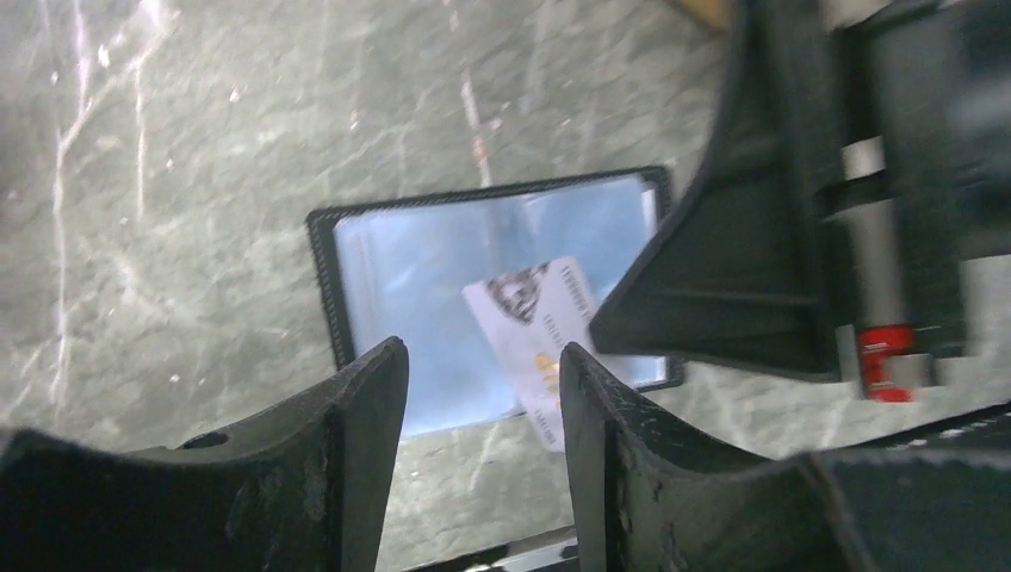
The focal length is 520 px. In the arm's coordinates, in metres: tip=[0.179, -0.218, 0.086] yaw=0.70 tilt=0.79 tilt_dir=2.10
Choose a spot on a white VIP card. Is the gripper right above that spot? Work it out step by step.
White VIP card: pixel (532, 304)
Where the gripper would land: (463, 313)
Offset right in the picture ≈ 0.027 m
Offset up in the picture ≈ 0.004 m
Picture right, in the arm's axes = (cos(yaw), sin(yaw)) = (cos(0.70), sin(0.70)) = (0.765, 0.644)
Picture up, in the arm's axes = (-sin(yaw), cos(yaw)) = (-0.644, 0.765)
Move = offset right · picture right + offset up · picture up = 0.027 · (0.765, 0.644) + 0.004 · (-0.644, 0.765) = (0.018, 0.020) m
Goal = tip + move = (0.179, -0.218) + (0.018, 0.020) = (0.197, -0.198) m
Distance to move = √(0.018² + 0.020²) = 0.027 m
Lined up (within 0.02 m)? 0.027 ≥ 0.02, so no
